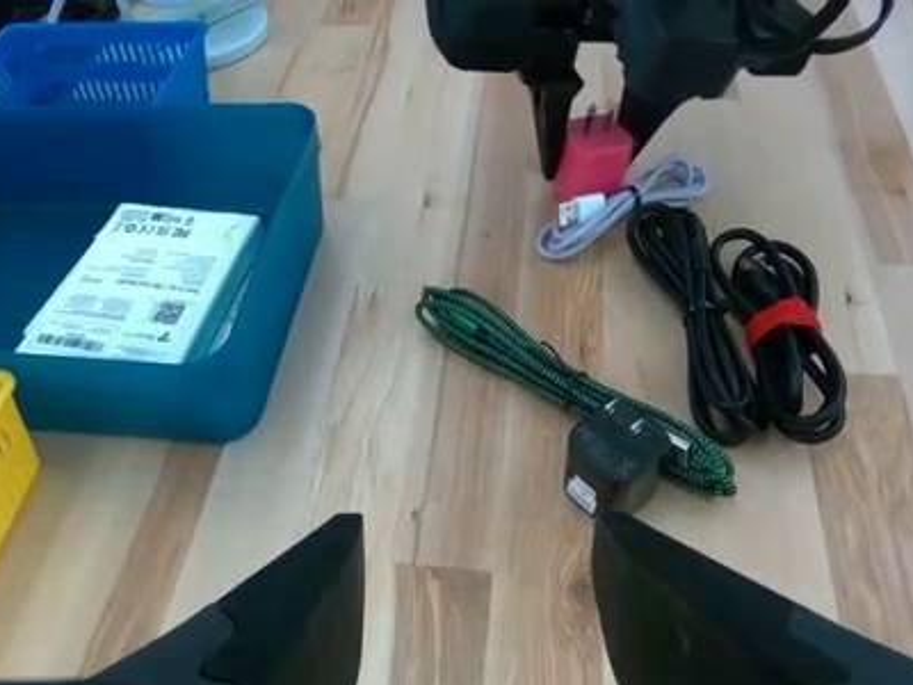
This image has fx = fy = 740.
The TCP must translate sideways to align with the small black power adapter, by 67 mm to the right.
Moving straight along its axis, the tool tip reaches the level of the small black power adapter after 167 mm.
